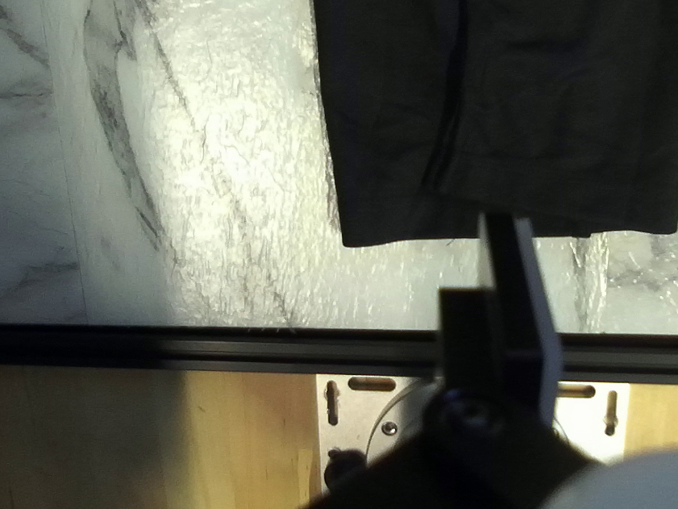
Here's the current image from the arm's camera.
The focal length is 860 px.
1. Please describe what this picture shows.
The picture shows a piece of dark fabric lying on a glossy, marble-patterned surface, with a dark gripper in the foreground and a black rail running along the edge of the surface.
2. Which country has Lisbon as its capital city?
Portugal
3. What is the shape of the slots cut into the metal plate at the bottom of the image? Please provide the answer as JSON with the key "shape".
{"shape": "elongated with rounded ends"}
4. am i right that the black rail @ (194,351) is further from camera than the cloth @ (534,8)
yes
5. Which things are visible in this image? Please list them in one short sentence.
Visible are a dark cloth, a marble-patterned surface, a black rail, a slotted metal plate, a wooden surface and a dark gripper.
